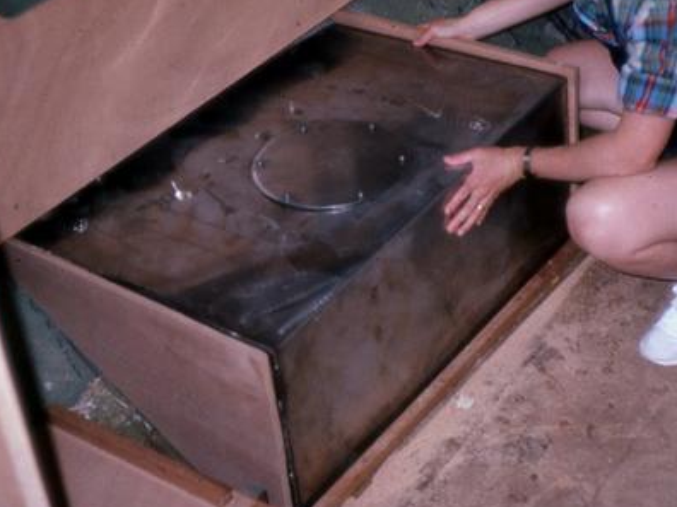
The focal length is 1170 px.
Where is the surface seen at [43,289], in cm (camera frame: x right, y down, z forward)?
(-37, 5, 149)

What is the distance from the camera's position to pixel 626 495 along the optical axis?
145 cm

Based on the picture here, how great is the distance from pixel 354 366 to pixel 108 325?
30 centimetres

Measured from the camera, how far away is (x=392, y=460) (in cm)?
154

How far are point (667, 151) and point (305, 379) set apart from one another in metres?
0.66

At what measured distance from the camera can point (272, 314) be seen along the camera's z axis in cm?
132

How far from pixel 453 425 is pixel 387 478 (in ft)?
0.41

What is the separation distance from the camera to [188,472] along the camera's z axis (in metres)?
1.28

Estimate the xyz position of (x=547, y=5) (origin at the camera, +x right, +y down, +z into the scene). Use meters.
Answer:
(0.32, -0.38, 1.78)

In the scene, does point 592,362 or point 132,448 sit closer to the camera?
point 132,448

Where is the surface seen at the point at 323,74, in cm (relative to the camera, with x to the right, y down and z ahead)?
(-2, -27, 175)

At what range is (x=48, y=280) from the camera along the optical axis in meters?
1.46

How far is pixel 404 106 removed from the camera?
1659 millimetres

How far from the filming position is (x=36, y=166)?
142cm

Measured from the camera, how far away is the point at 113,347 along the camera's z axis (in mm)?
1477

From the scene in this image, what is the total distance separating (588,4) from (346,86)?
14.5 inches

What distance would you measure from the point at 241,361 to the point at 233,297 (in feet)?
0.33

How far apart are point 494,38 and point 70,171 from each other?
2.95 ft

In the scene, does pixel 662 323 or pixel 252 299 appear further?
pixel 662 323

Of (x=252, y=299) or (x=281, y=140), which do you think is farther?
(x=281, y=140)

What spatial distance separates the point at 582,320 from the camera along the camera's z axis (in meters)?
1.72
